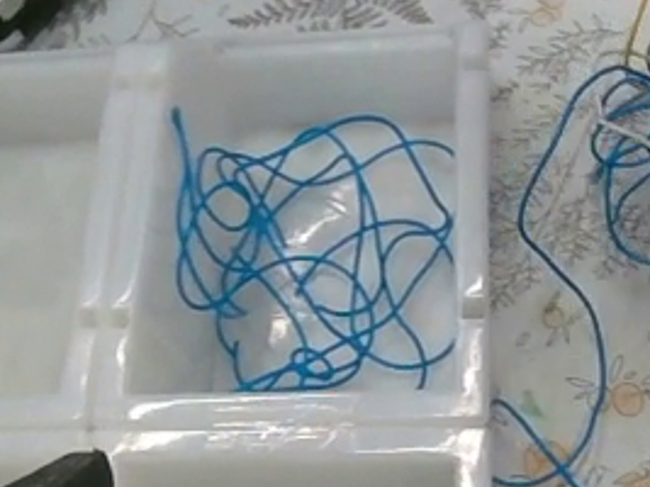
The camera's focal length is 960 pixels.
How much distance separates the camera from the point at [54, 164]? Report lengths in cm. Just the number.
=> 43.4
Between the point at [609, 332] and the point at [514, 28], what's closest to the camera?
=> point at [609, 332]
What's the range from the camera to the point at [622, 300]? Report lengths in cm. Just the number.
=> 35.6
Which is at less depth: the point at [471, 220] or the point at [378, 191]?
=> point at [471, 220]
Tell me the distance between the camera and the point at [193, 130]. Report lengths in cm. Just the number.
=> 36.6
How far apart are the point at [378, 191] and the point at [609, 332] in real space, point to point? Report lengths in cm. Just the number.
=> 11.0
